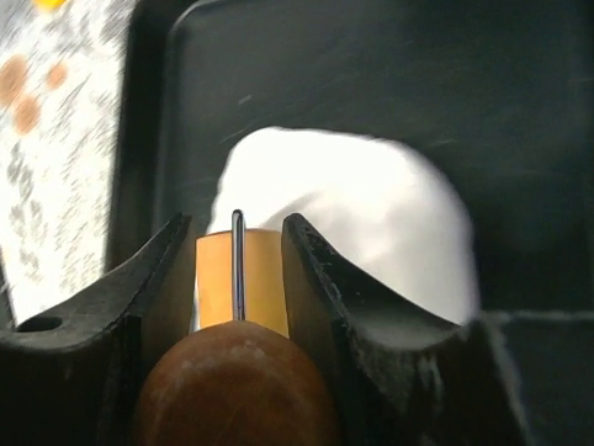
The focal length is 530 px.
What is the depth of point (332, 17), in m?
0.269
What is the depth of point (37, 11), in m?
0.411
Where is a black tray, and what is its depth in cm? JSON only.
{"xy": [438, 44], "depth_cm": 23.7}
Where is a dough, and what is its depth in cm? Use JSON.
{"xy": [365, 189], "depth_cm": 23.2}
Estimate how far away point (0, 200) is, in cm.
38.9
